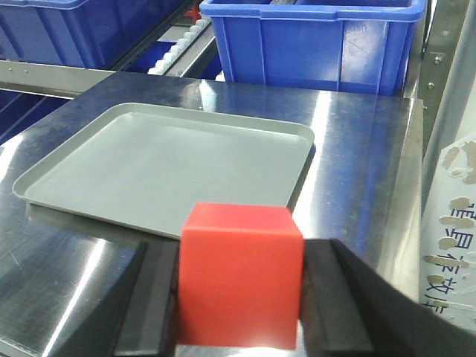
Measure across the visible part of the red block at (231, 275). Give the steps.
Physical size: about 3.4 cm
Opposite edges: (179, 273), (301, 278)
Size in pixels = sqrt((301 - 179)^2 + (278 - 273)^2) = 122 px
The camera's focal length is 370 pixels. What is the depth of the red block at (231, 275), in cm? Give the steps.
Depth = focal length * physical size / size in pixels = 370 * 3.4 / 122 = 10.3 cm
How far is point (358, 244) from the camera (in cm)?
38.3
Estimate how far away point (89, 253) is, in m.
0.40
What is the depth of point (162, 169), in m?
0.50
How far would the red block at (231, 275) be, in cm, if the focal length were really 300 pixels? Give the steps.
Depth = focal length * physical size / size in pixels = 300 * 3.4 / 122 = 8.4 cm
